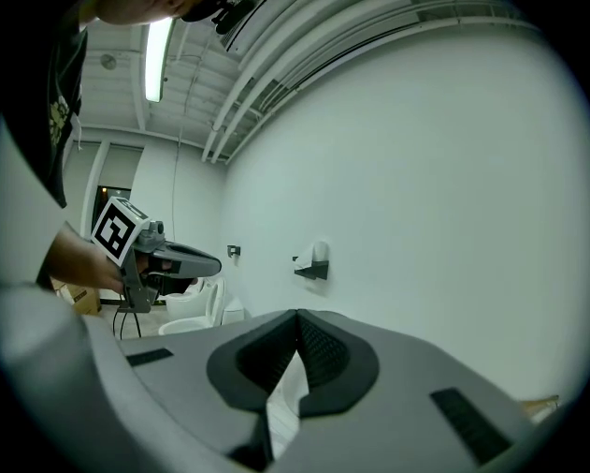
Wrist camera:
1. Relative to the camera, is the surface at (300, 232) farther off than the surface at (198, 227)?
no
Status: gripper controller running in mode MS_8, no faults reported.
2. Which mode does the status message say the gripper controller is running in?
Mode MS_8
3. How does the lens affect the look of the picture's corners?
The corners are dark, as is typical of a fisheye lens.
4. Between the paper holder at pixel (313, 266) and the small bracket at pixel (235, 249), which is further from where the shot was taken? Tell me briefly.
The small bracket is the more distant one.
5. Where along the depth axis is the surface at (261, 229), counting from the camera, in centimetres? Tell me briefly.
119 cm from the camera.
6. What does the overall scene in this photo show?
A wide-angle view from a gripper shows a white-walled room with exposed pipes and beams on the ceiling. A person on the left holds a grey handheld device with a black-and-white marker on it. Small dark holders are mounted on the wall, and white furniture or fixtures stand in the background.
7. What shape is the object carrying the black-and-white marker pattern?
It is shaped like a cube or box with flat, square faces.
